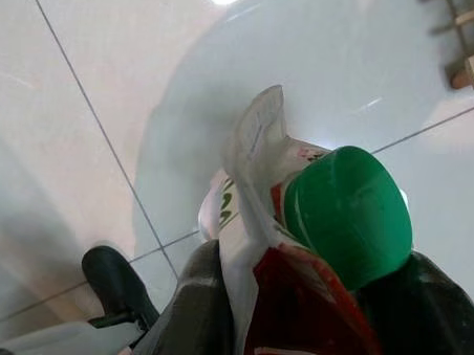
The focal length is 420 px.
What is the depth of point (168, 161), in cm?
62.5
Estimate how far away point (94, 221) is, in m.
0.644
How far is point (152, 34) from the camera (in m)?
0.586
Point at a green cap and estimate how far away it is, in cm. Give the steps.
Pixel: (345, 211)
Edges: (307, 166), (399, 267)
Size in pixels = √((399 - 307)² + (267 - 166)²) = 137 px
Real size ≈ 2.5 cm
Depth = focal length · real size / size in pixels = 420 · 2.5 / 137 = 7.7 cm
